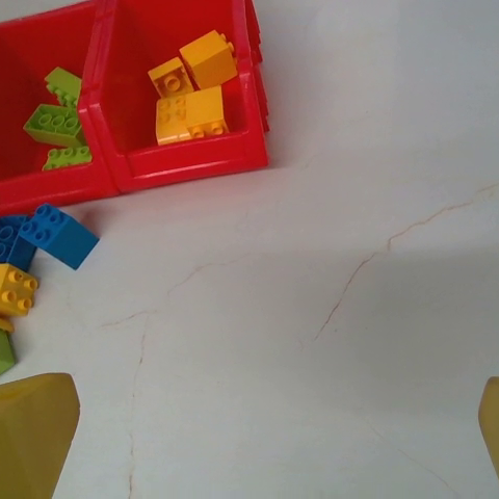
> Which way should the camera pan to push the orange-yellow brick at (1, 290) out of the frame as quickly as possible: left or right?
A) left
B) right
B)
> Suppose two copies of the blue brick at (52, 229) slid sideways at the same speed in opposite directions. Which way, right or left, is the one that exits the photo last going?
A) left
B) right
B)
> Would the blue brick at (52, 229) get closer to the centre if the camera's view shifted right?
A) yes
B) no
B)
